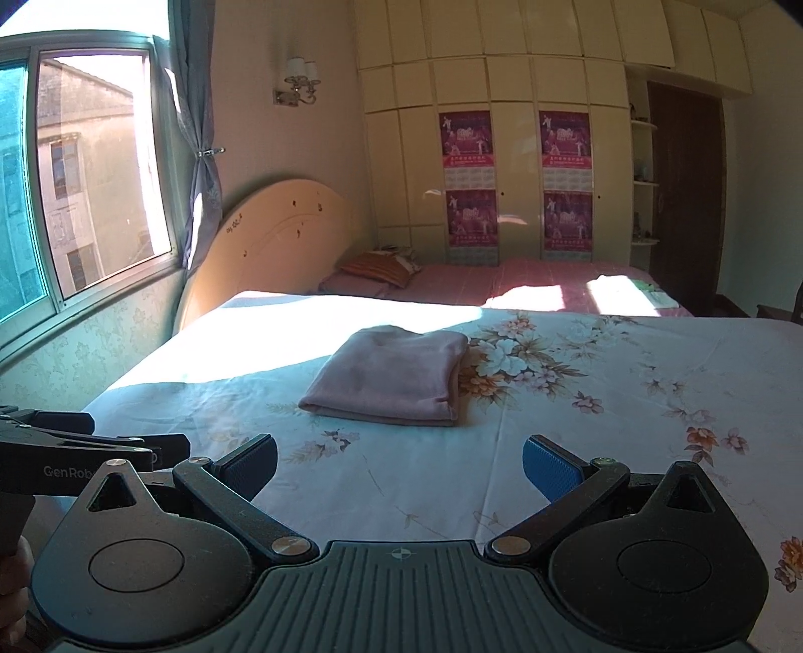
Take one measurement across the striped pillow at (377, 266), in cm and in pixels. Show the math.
Real span ≈ 37.1 cm
Edge pixels: (352, 259), (410, 275)
Span in pixels = √((410 − 352)² + (275 − 259)²) = 60 px
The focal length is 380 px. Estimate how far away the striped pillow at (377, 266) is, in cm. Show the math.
Distance = focal length × real span / span in pixels = 380 × 37.1 / 60 = 235.0 cm
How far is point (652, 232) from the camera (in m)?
2.711
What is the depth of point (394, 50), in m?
2.231
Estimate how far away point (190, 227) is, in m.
1.209
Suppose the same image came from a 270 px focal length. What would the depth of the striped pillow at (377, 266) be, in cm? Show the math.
Distance = focal length × real span / span in pixels = 270 × 37.1 / 60 = 166.9 cm
